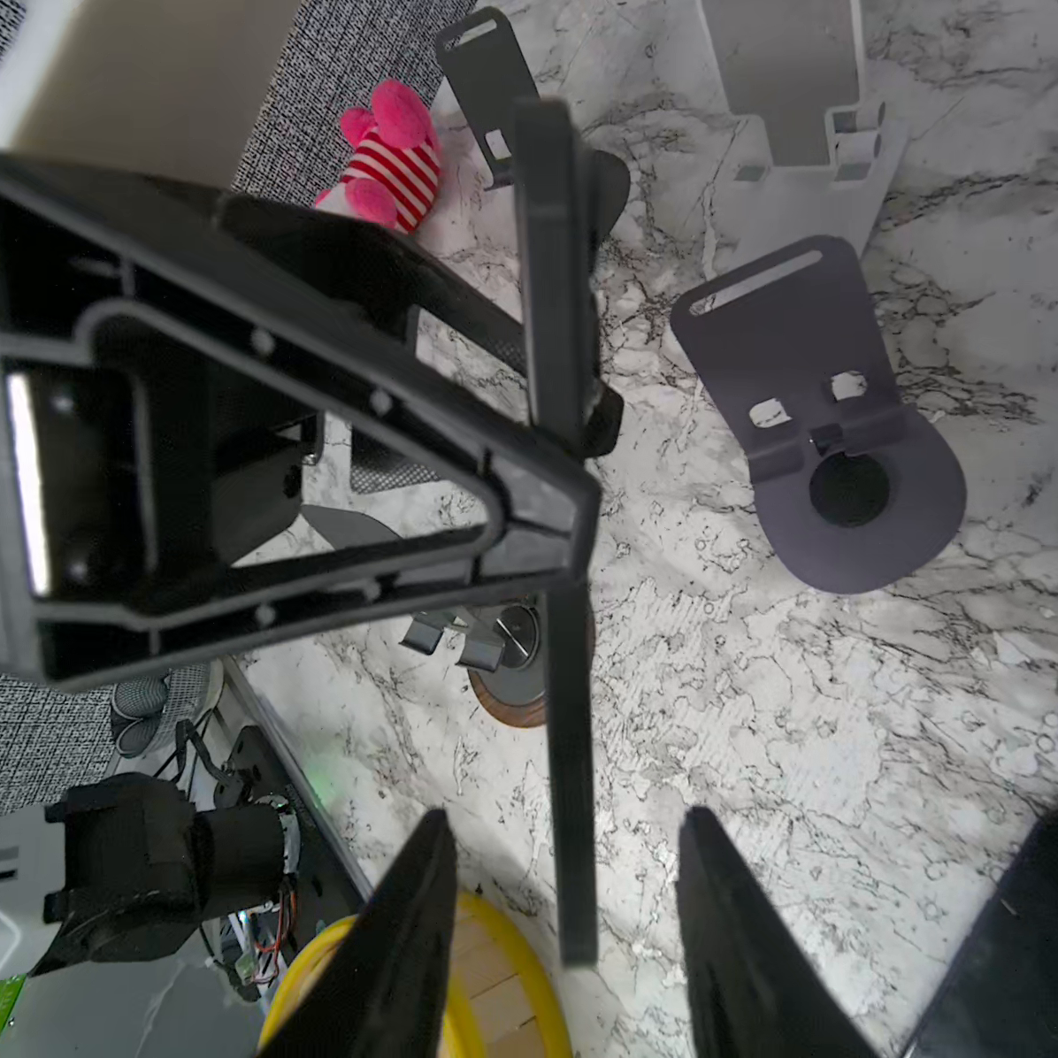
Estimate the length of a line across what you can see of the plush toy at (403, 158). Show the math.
True size ≈ 7.5 cm
Endpoints: (348, 142), (440, 169)
Size in the image = sqrt((440 - 348)^2 + (169 - 142)^2) = 96 px
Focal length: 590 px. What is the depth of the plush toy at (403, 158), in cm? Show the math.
Depth = focal length * true size / size in the image = 590 * 7.5 / 96 = 46.1 cm
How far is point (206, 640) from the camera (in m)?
0.089
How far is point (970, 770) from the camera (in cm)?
22.3
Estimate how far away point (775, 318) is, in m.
0.195
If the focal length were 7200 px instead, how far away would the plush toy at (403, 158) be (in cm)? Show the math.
Depth = focal length * true size / size in the image = 7200 * 7.5 / 96 = 562.5 cm
